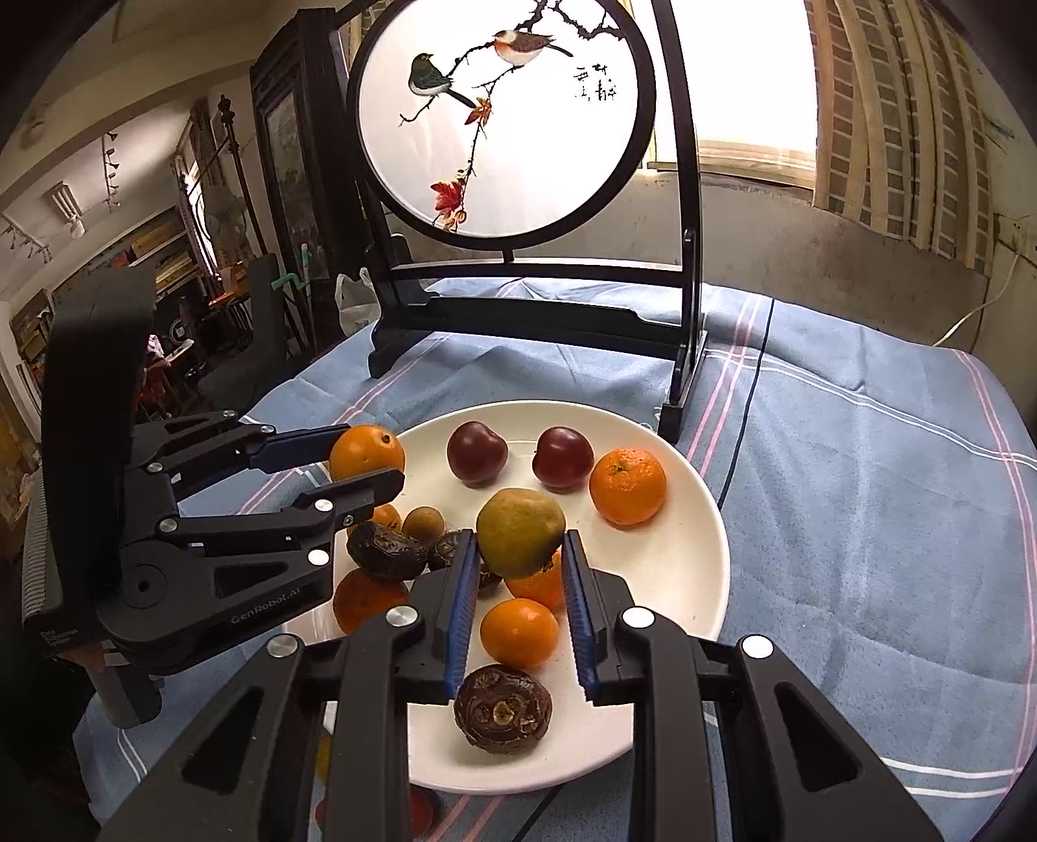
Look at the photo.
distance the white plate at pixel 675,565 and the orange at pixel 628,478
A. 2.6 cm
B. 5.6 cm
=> B
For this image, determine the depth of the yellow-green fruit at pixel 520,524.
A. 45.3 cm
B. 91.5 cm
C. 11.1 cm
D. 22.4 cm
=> C
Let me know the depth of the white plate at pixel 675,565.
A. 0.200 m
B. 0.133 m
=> A
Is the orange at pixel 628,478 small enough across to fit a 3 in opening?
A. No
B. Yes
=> B
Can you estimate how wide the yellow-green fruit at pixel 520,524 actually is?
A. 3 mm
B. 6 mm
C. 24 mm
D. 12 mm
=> C
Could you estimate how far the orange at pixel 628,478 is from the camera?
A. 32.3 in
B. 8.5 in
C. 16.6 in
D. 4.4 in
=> B
